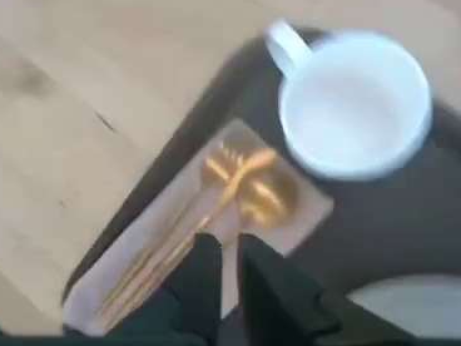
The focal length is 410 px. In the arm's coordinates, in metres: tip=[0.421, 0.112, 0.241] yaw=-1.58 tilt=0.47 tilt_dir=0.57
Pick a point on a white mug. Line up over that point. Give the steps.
White mug: at (352, 99)
Going straight down, the gripper lands at: (271, 224)
Error right in the image: about 0.054 m
Error up in the image: about 0.082 m
Image right, in the arm's axes = (cos(yaw), sin(yaw)) = (cos(-1.58), sin(-1.58)) = (-0.009, -1.000)
Image up, in the arm's axes = (-sin(yaw), cos(yaw)) = (1.000, -0.009)
Move = error right * image right + error up * image up = 0.054 * (-0.009, -1.000) + 0.082 * (1.000, -0.009) = (0.082, -0.055) m
Target = tip + move = (0.421, 0.112) + (0.082, -0.055) = (0.503, 0.057) m
Length of the move = sqrt(0.082^2 + (-0.055)^2) = 0.099 m
Lined up before moving (within 0.02 m)? 0.099 >= 0.02, so no
